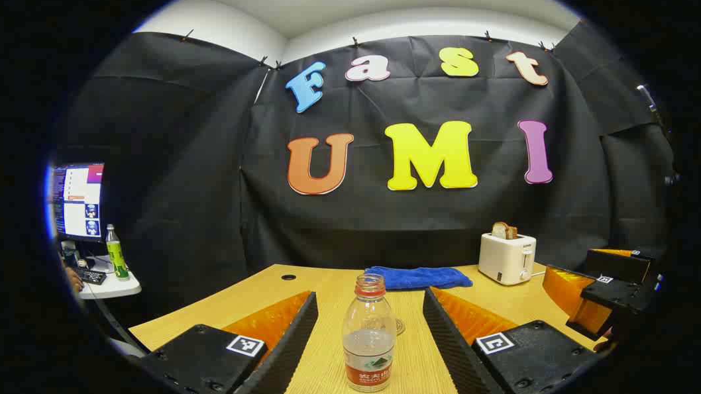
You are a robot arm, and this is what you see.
Prompt: Depth of the spot at pixel [494, 181] from the viewer? Answer in inches.
Response: approximately 26.6in

Prompt: Depth of the coaster near [401, 326] from the viewer? Answer in inches.
Response: approximately 13.3in

Prompt: Depth of the table near [262, 288] from the viewer? Answer in inches.
Response: approximately 21.0in

Prompt: Depth of the bottle near [368, 341] from the viewer? Answer in inches.
Response: approximately 5.8in

Prompt: Depth of the spot at pixel [273, 189] from the viewer? Answer in inches.
Response: approximately 34.1in

Prompt: Depth of the spot at pixel [321, 84] from the viewer? Answer in inches.
Response: approximately 37.2in

